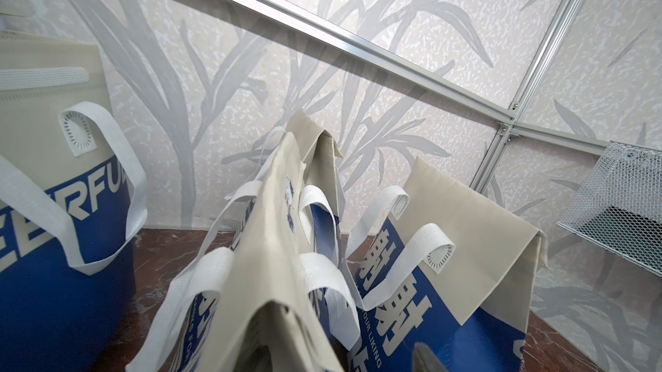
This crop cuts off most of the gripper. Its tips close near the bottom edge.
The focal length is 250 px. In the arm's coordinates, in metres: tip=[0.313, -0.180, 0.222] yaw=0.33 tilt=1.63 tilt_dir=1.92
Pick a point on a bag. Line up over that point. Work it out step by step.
Bag: pixel (68, 219)
Going straight down, the gripper lands: below the picture
Error right in the picture ≈ -0.181 m
Error up in the picture ≈ 0.083 m
Picture right, in the arm's axes = (cos(yaw), sin(yaw)) = (cos(0.33), sin(0.33)) = (0.946, 0.324)
Picture up, in the arm's axes = (-sin(yaw), cos(yaw)) = (-0.324, 0.946)
Move = error right · picture right + error up · picture up = -0.181 · (0.946, 0.324) + 0.083 · (-0.324, 0.946) = (-0.198, 0.020) m
New position = tip + move = (0.313, -0.180) + (-0.198, 0.020) = (0.115, -0.160) m
Length of the move = √((-0.198)² + 0.020²) = 0.199 m
Lined up before the move (within 0.02 m)? 0.199 ≥ 0.02, so no
